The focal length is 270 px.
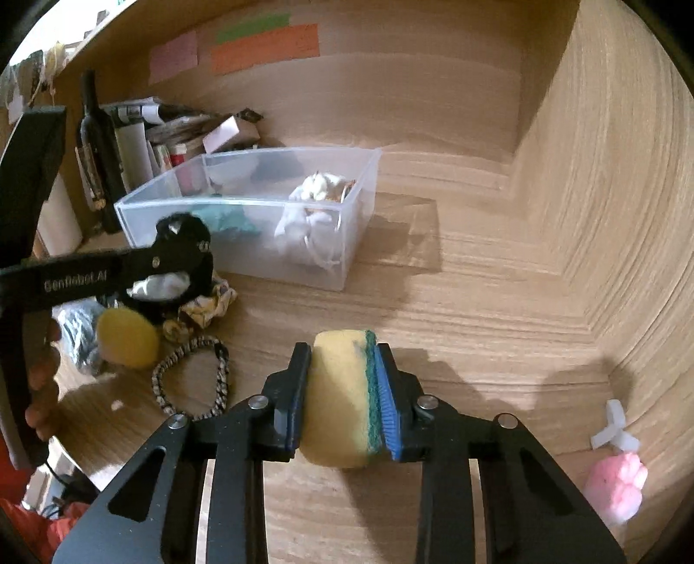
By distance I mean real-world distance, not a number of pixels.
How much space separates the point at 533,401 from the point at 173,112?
1.894ft

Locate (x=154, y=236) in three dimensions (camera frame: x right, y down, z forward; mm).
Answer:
(-187, -54, 215)

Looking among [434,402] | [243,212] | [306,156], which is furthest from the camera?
[306,156]

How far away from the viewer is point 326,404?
0.094 m

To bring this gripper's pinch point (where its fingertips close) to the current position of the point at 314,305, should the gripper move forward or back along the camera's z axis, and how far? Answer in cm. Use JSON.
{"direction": "forward", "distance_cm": 6.4}

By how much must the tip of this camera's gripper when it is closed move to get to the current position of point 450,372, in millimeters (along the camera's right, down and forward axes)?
(64, 13, 18)

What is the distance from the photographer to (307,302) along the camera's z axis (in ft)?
0.643

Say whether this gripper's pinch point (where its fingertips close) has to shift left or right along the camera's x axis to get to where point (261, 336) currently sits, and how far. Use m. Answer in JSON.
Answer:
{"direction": "left", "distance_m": 0.055}

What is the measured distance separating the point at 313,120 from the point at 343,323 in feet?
1.176

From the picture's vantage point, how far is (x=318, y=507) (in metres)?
0.093

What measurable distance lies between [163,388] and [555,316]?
0.299 meters

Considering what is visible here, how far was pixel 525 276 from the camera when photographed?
0.210 metres

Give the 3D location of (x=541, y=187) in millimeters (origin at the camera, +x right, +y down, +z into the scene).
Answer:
(250, -130, 249)

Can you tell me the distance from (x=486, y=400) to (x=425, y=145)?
1.234 ft

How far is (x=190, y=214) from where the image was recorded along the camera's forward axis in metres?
0.165

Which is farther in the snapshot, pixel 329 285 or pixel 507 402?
pixel 329 285

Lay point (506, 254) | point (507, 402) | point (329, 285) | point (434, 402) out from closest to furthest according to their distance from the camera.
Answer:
point (434, 402) < point (507, 402) < point (329, 285) < point (506, 254)

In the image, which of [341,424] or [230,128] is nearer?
[341,424]

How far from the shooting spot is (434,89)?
0.973 feet

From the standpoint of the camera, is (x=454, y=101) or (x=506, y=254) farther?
(x=454, y=101)

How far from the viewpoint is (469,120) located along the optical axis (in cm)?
31.4

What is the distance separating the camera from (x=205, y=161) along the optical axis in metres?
0.310

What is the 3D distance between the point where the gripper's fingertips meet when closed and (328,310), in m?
0.065

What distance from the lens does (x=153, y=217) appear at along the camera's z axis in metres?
0.196

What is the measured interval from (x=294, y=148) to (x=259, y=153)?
0.047 meters

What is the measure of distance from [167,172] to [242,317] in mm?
231

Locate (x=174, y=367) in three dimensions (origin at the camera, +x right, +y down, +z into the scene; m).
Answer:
(-0.113, 0.051, 0.149)
